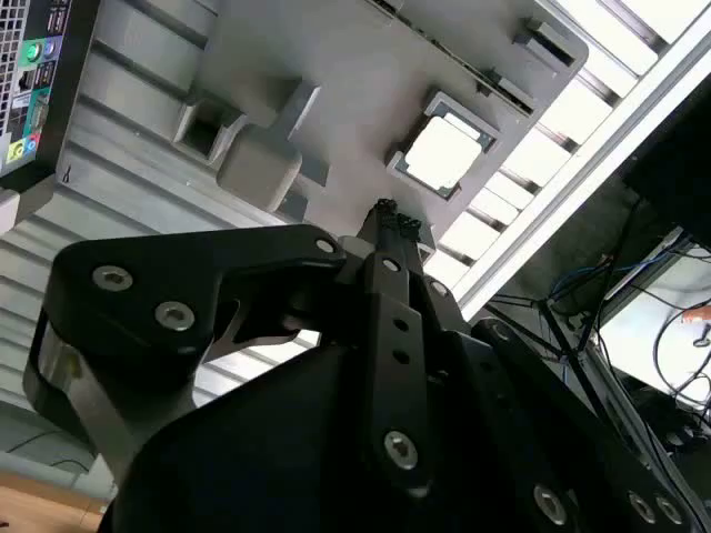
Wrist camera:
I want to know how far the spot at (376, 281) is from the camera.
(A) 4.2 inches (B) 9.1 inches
(A)
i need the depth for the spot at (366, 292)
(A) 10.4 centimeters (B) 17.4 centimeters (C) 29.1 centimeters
(A)
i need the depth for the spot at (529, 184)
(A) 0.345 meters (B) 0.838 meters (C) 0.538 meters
(A)
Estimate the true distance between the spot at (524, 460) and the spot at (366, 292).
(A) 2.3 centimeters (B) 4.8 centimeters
(B)
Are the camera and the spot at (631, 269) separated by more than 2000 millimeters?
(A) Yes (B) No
(B)
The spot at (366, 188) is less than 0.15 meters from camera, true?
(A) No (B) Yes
(A)
